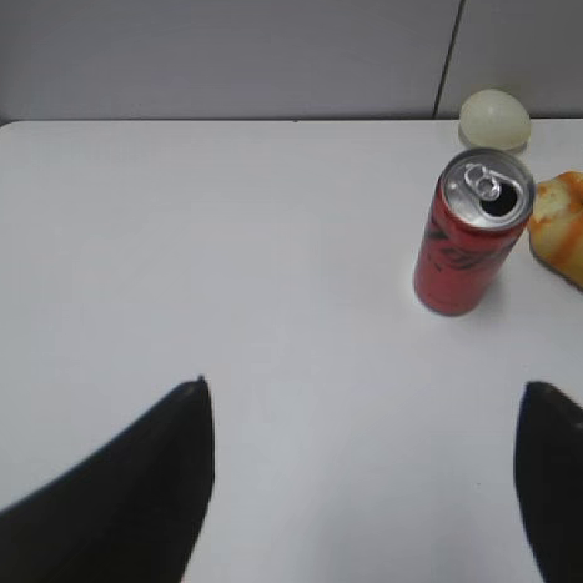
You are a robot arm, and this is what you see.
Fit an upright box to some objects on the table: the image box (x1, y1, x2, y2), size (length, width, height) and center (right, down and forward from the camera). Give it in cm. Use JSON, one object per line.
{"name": "red soda can", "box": [413, 149, 536, 315], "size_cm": [5.3, 5.3, 14.0], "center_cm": [11.3, -2.9, 39.7]}

